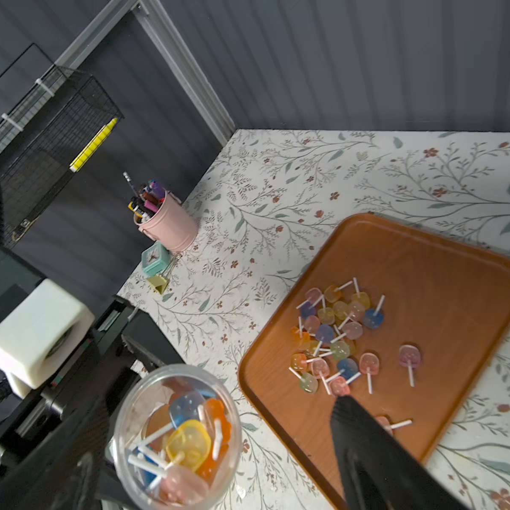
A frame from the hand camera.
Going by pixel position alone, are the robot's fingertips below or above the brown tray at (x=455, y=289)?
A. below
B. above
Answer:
A
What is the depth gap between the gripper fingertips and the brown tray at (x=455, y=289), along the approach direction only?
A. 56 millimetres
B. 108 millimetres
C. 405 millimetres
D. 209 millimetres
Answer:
D
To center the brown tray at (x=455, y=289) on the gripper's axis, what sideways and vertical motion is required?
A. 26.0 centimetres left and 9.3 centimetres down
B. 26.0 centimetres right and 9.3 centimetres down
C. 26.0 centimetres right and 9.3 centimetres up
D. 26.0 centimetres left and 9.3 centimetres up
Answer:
B
